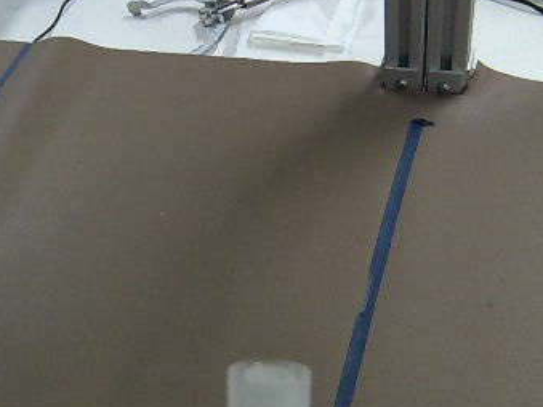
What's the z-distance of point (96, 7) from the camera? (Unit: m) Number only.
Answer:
0.954
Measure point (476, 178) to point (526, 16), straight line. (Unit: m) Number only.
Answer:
0.344
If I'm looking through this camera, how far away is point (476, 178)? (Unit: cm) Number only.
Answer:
55.2
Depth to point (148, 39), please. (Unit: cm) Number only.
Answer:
89.4
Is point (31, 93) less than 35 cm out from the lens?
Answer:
no
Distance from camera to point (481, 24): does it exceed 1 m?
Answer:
no
